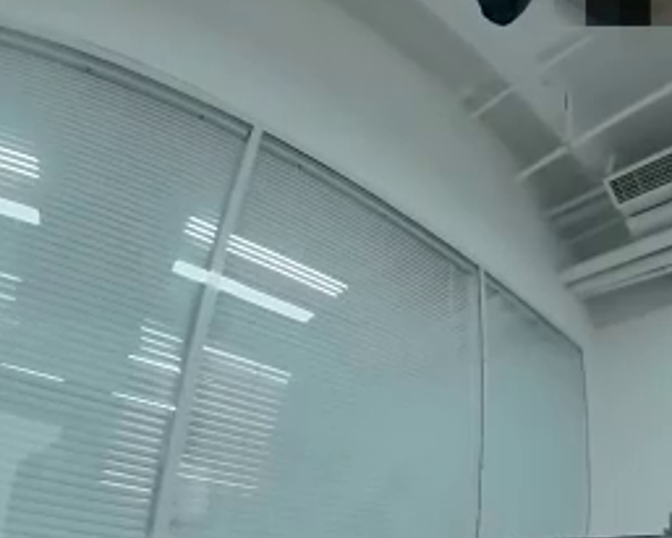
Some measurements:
The camera is separated from the point at (x=92, y=275) by 821 millimetres.
Along the camera's viewing axis, the point at (x=137, y=79) is 1124 millimetres out.
For the point at (x=192, y=390) versus the point at (x=490, y=105), the deeper object is the point at (x=490, y=105).
Judging by eye, the point at (x=84, y=476) is 620 millimetres from the camera.
